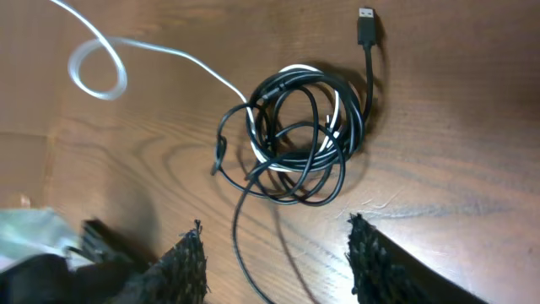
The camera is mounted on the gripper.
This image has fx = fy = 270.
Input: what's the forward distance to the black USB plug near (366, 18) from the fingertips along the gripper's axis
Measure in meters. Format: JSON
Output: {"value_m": 0.192}
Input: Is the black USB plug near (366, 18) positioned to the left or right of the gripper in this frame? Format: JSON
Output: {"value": "right"}
